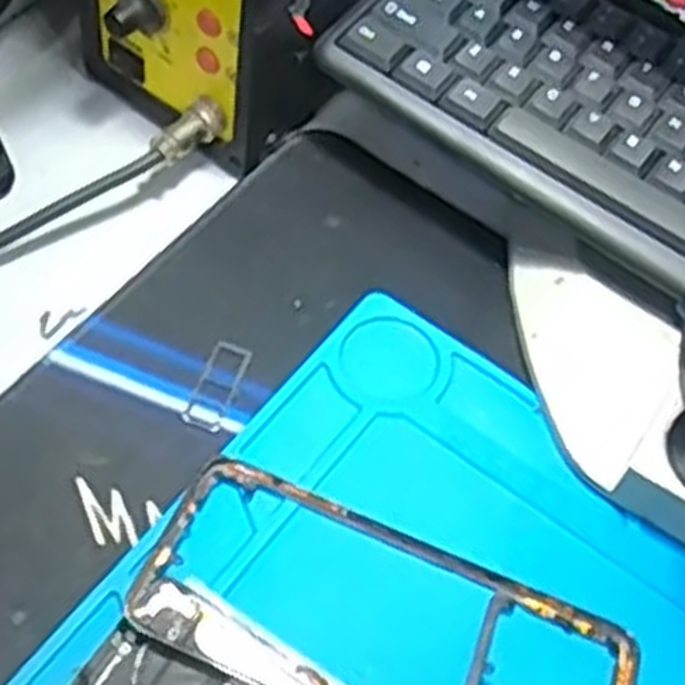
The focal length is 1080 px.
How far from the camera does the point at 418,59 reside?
0.450 meters

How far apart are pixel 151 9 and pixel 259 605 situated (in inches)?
9.71

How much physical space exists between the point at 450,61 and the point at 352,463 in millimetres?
174

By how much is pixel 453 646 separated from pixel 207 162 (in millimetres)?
237

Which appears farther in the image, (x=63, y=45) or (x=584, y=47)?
(x=63, y=45)

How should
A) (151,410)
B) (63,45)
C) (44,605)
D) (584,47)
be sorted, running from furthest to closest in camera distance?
1. (63,45)
2. (584,47)
3. (151,410)
4. (44,605)

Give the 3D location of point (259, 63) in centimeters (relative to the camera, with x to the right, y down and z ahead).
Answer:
(-3.4, -11.4, 43.6)

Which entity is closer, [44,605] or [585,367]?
[44,605]

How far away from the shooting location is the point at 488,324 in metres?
0.452

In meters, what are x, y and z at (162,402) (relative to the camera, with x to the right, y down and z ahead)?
(-0.070, 0.023, 0.418)

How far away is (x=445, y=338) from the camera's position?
0.445 m

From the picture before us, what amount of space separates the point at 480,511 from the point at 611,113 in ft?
0.565

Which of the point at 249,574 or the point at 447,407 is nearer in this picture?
the point at 249,574

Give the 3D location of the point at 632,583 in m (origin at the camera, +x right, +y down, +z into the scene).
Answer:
(0.103, 0.086, 0.396)

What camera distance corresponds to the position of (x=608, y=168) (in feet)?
1.427

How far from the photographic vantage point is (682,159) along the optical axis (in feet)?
1.425

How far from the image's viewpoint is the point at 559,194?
0.426 metres

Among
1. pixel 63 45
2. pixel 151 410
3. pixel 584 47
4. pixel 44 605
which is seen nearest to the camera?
pixel 44 605

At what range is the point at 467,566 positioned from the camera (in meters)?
0.393

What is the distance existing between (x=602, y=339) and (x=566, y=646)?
11.8 cm

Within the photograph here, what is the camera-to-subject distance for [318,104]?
51.5cm

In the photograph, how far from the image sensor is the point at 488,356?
443 mm

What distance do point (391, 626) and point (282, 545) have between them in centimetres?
4.8
